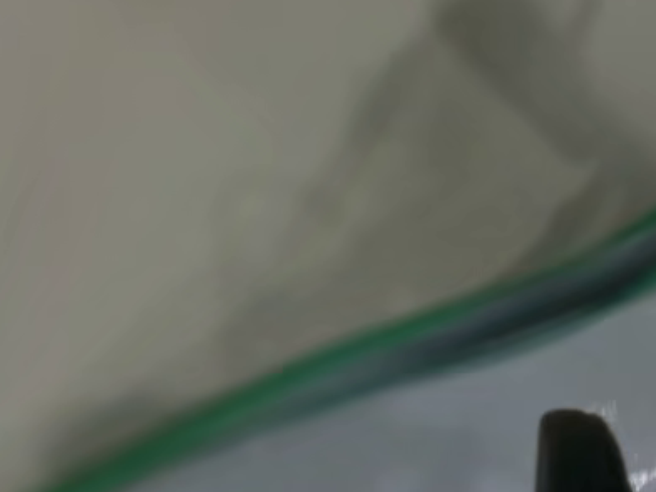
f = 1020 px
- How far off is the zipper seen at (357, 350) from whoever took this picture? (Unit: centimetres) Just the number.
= 33.6
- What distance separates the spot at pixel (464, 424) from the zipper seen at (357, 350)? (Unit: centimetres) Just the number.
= 4.2
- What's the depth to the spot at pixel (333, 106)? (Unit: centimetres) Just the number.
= 35.5
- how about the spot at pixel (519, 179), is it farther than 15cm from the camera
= yes
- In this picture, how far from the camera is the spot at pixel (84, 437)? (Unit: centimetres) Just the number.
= 32.5
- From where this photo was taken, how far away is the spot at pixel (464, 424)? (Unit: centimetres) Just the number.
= 32.9
